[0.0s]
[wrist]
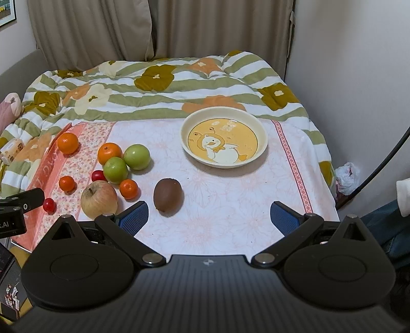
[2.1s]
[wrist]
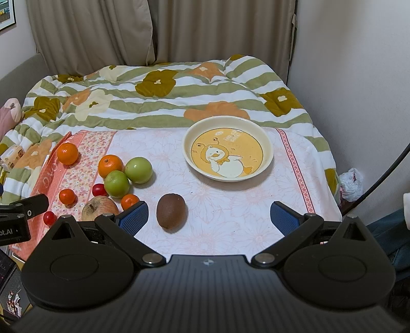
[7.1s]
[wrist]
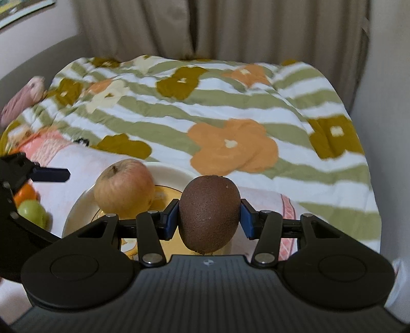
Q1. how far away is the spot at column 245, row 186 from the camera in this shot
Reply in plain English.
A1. The spot at column 245, row 186 sits 47.4cm from the camera.

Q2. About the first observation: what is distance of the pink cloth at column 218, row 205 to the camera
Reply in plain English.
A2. From the look of it, the pink cloth at column 218, row 205 is 34.5cm from the camera.

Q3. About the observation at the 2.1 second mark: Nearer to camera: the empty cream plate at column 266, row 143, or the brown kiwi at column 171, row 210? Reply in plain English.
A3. In the comparison between the empty cream plate at column 266, row 143 and the brown kiwi at column 171, row 210, the closer to the camera is the brown kiwi.

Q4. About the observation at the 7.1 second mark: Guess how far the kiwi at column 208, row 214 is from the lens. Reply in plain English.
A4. From the lens, the kiwi at column 208, row 214 is about 11.7cm away.

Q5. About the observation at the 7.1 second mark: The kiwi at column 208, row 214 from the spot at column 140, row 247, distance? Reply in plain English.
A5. The kiwi at column 208, row 214 and the spot at column 140, row 247 are 5.9cm apart.

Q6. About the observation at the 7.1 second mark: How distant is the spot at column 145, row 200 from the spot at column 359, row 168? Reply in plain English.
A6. The distance from the spot at column 359, row 168 to the spot at column 145, row 200 is 51.7cm.

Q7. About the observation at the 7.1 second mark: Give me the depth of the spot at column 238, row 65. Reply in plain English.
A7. The distance between the lens and the spot at column 238, row 65 is 104.0cm.

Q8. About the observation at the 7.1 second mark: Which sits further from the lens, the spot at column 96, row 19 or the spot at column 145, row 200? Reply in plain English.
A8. Of the pair the spot at column 145, row 200 and the spot at column 96, row 19, the one farther out is the spot at column 96, row 19.

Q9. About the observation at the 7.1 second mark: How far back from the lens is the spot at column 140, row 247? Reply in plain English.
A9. The distance between the lens and the spot at column 140, row 247 is 6.5cm.

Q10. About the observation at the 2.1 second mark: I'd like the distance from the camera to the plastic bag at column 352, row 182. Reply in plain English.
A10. Along the camera's viewing axis, the plastic bag at column 352, row 182 is 68.3cm out.

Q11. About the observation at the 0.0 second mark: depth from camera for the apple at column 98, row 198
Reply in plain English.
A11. In camera coordinates, the apple at column 98, row 198 has a depth of 27.7cm.

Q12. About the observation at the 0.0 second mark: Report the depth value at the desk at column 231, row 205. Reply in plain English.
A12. The camera depth at the desk at column 231, row 205 is 34.4cm.

